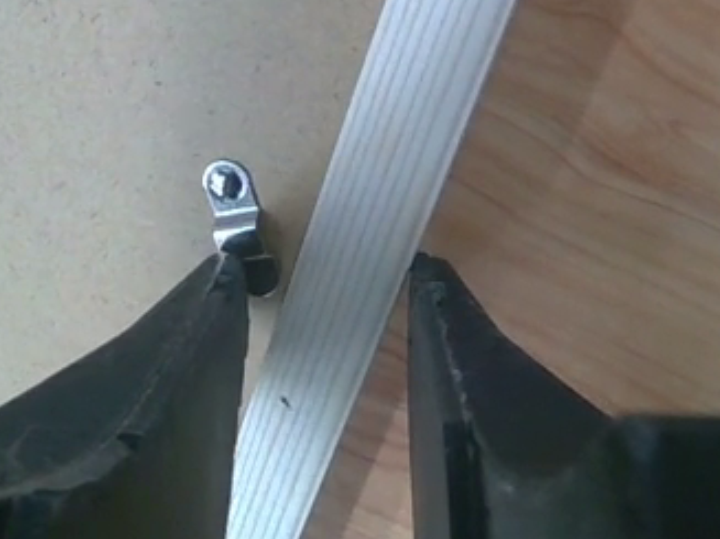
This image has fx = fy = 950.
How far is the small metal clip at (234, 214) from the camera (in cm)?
16.3
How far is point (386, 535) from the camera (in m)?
0.179
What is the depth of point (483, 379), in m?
0.092
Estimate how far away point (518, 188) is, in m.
0.146
